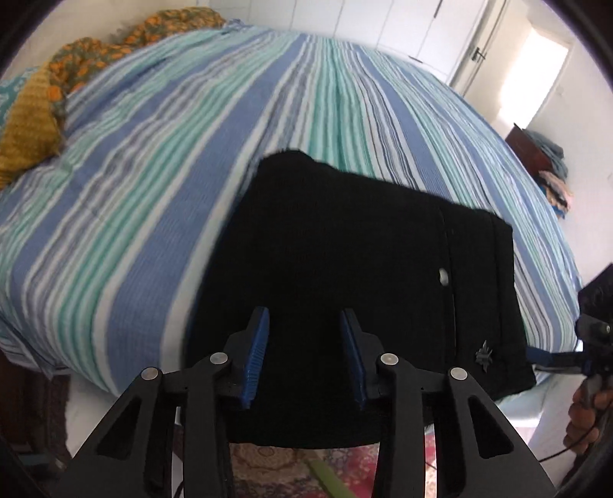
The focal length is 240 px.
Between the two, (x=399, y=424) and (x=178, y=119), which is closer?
(x=399, y=424)

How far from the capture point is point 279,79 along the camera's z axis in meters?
0.44

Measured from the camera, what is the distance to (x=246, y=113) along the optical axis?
0.34m

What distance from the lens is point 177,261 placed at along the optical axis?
0.19 metres

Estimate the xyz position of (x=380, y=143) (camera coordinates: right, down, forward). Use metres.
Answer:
(0.133, -0.198, 0.374)

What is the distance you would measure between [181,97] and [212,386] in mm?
491

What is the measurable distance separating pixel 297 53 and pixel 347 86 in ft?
1.20

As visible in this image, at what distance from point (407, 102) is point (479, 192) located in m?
0.35

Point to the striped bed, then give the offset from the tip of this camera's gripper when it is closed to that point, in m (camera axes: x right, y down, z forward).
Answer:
(161, 161), offset (-0.192, -0.158, 0.125)

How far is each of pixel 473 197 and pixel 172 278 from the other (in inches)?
19.32

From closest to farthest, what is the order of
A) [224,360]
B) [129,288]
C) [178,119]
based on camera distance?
[224,360] → [129,288] → [178,119]

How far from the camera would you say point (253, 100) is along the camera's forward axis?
14.46 inches

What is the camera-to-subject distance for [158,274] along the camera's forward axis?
0.18 metres

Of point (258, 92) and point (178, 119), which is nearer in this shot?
point (178, 119)

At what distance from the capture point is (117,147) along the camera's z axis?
255mm

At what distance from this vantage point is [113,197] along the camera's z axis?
0.21 m

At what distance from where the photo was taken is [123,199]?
0.703 feet

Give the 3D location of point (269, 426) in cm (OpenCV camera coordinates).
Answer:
(-1.9, 9.3, 10.2)
